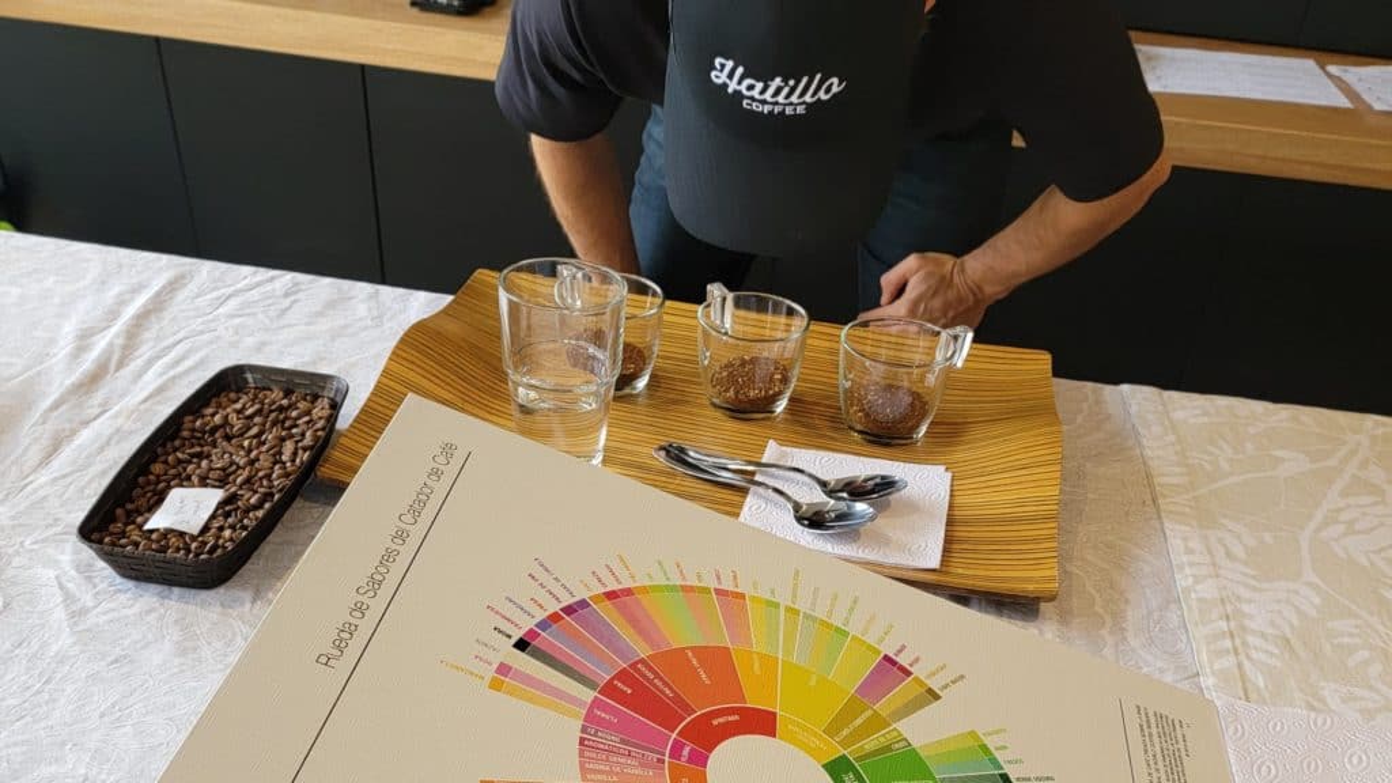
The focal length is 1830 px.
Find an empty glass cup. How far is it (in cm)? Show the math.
Position in the image: (562, 350)
Edge pixels: (556, 258), (571, 454)
Apparent size = √((571 − 556)² + (454 − 258)²) = 197 px
Real size ≈ 13.7 cm
Depth = focal length × real size ÷ apparent size = 1830 × 13.7 ÷ 197 = 127.3 cm
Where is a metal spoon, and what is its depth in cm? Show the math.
Position in the image: (824, 485)
Edge pixels: (669, 446), (908, 485)
Apparent size = √((908 − 669)² + (485 − 446)²) = 242 px
Real size ≈ 16.6 cm
Depth = focal length × real size ÷ apparent size = 1830 × 16.6 ÷ 242 = 125.5 cm
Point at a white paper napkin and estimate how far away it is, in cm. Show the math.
Position in the image: (873, 541)
Edge pixels: (751, 491), (945, 524)
Apparent size = √((945 − 751)² + (524 − 491)²) = 197 px
Real size ≈ 13.4 cm
Depth = focal length × real size ÷ apparent size = 1830 × 13.4 ÷ 197 = 124.5 cm
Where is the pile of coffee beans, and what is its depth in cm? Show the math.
Position in the image: (227, 462)
Edge pixels: (118, 547), (322, 396)
Apparent size = √((322 − 118)² + (547 − 396)²) = 254 px
Real size ≈ 16.9 cm
Depth = focal length × real size ÷ apparent size = 1830 × 16.9 ÷ 254 = 121.8 cm
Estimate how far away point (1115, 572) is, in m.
1.230
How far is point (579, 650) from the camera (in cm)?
101.6
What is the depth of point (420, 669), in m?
0.974
